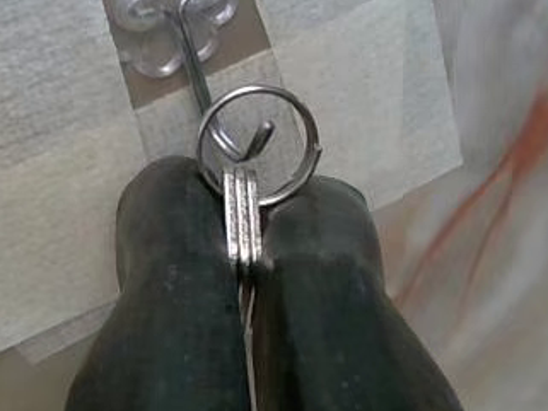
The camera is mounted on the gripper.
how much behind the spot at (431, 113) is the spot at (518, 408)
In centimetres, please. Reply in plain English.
Looks like 7.4 cm.
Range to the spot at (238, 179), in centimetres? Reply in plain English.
Roughly 10.2 cm.
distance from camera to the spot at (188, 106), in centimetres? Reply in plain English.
The depth is 12.0 cm.
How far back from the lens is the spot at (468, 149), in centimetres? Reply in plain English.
About 16.5 cm from the camera.
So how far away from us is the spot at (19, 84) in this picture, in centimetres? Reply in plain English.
10.4 cm, roughly.
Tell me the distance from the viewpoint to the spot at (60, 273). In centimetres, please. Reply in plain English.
The spot at (60, 273) sits about 12.1 cm away.
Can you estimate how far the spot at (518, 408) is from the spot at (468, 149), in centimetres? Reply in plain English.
10.3 cm or so.
